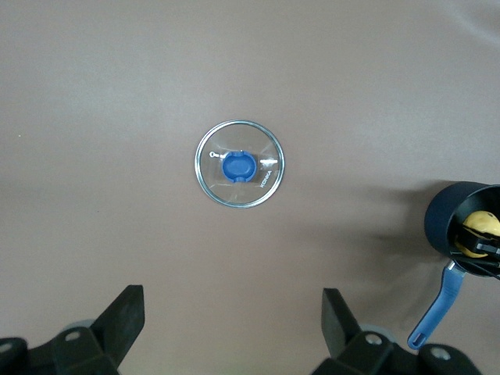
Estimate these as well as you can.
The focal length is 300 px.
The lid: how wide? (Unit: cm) Best guess: 17.7 cm.
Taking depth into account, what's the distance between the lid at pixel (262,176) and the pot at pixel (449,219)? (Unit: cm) It comes to 34.7 cm.
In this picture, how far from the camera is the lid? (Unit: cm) Looks like 59.8 cm.
